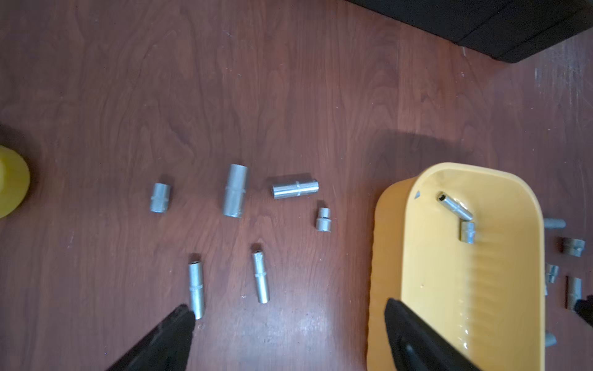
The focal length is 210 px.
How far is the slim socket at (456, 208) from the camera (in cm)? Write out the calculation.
Physical size ≈ 5.1 cm
Endpoints: (438, 194), (471, 219)
Size in the image = √((471 − 438)² + (219 − 194)²) = 41 px
Distance from the camera = focal length × physical size / size in the image = 210 × 5.1 / 41 = 26.1 cm
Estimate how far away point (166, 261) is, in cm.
19.1
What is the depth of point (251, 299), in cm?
20.7
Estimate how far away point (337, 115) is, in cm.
24.0
